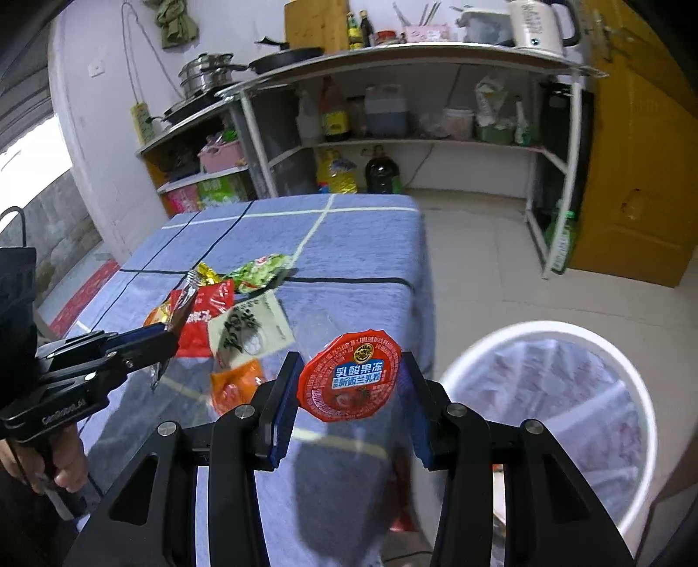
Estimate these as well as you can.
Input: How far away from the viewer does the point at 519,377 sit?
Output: Close to 9.0 in.
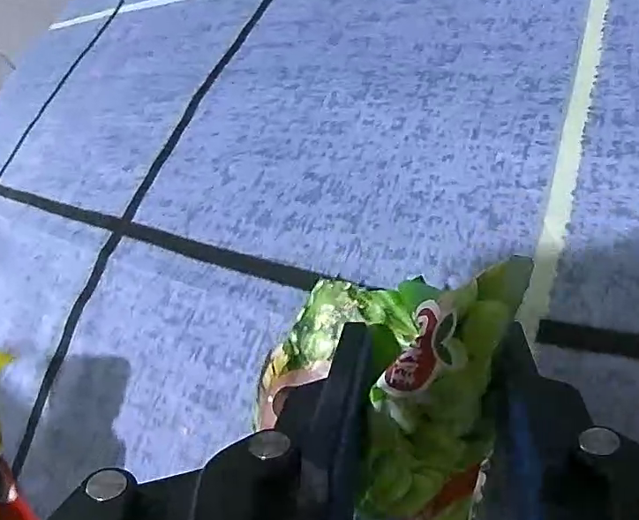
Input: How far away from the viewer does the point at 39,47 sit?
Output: Close to 15.8 in.
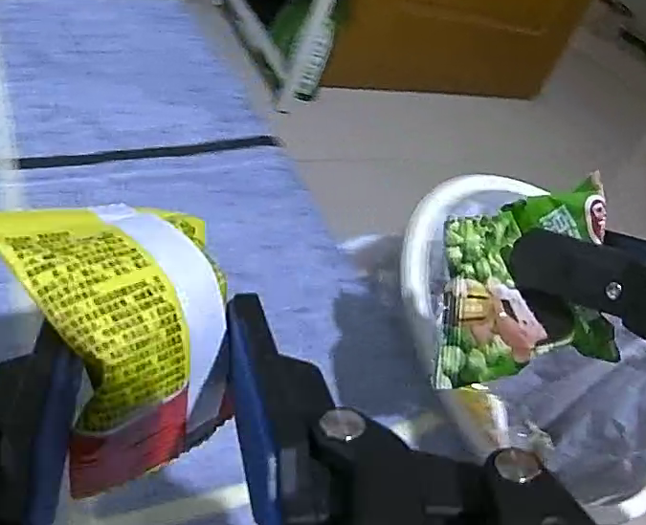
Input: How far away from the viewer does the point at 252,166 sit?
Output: Close to 10.8 in.
